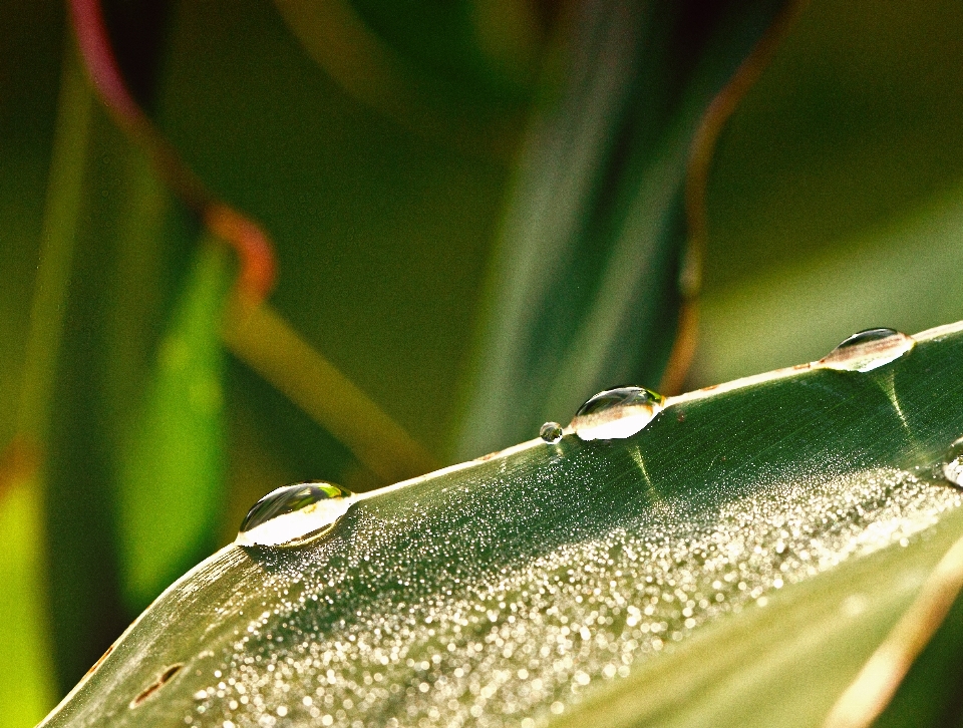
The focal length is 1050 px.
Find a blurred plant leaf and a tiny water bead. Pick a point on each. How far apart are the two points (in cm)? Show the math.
Blurred plant leaf: at (178, 438), depth ≈ 4.8 cm
Tiny water bead: at (294, 514), depth ≈ 4.0 cm
Gap across the image ≈ 0.7 cm
Depth gap = 4.8 - 4.0 = 0.8 cm
Straight-line distance = √(gap across the image² + depth gap²) = √(0.7² + 0.8²) = 1.1 cm
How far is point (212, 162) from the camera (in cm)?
5.1
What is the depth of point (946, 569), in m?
0.033
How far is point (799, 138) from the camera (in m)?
0.051
